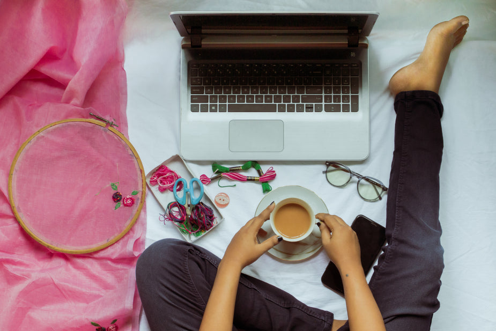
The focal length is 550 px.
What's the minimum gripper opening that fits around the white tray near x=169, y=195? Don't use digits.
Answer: Nine centimetres
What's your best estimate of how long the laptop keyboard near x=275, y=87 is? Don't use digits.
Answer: Thirty-three centimetres
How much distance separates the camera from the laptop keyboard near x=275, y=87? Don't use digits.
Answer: One hundred ten centimetres
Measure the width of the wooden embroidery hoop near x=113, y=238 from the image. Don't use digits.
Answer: Twenty-seven centimetres
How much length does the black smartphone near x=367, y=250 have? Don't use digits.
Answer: Sixteen centimetres
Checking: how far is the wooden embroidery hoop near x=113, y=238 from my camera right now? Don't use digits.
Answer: One hundred nine centimetres
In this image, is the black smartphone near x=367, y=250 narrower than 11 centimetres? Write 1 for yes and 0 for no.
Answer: 1
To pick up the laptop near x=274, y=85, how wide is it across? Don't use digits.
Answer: Thirty-seven centimetres
